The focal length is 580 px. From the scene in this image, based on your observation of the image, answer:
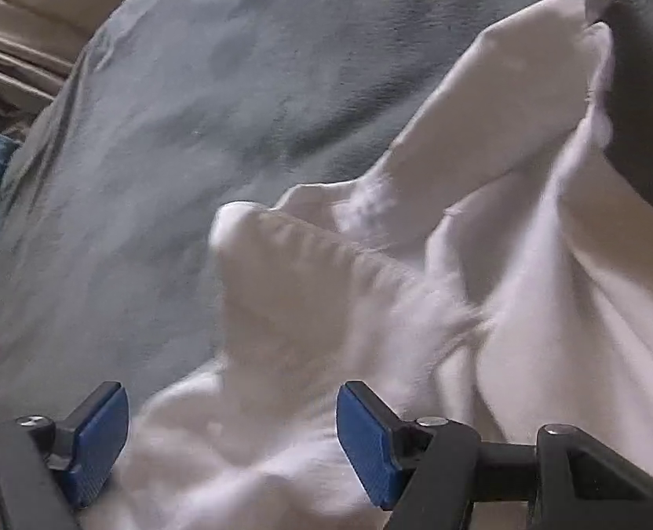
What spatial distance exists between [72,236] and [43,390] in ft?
0.519

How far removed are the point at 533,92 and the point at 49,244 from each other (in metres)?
0.573

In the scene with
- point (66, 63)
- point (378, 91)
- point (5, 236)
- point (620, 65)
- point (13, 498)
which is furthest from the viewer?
point (66, 63)

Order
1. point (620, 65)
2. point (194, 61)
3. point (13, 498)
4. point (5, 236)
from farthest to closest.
point (5, 236)
point (194, 61)
point (620, 65)
point (13, 498)

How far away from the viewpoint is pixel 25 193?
0.766 m

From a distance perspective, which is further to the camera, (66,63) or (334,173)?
(66,63)

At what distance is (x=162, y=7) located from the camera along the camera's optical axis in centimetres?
55.9

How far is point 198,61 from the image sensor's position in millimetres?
452

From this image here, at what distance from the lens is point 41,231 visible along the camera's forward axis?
2.123 feet

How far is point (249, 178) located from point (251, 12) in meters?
0.151

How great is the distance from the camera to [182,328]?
0.356m

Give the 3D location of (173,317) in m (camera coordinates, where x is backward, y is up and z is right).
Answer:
(-0.365, -0.034, -0.097)

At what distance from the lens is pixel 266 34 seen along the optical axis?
383 millimetres

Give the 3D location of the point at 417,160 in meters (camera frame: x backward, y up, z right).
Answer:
(-0.198, 0.035, 0.032)

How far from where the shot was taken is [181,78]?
46.8 cm

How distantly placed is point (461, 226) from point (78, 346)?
0.387 meters

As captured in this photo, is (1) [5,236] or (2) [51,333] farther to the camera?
(1) [5,236]

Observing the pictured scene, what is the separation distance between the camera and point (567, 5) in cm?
16.0

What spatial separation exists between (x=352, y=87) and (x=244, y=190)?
0.093 m

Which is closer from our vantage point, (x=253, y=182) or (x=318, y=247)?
(x=318, y=247)

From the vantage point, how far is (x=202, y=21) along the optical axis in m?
0.469

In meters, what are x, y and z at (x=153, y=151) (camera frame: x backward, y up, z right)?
(-0.465, 0.094, -0.141)

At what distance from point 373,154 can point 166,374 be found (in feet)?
0.614
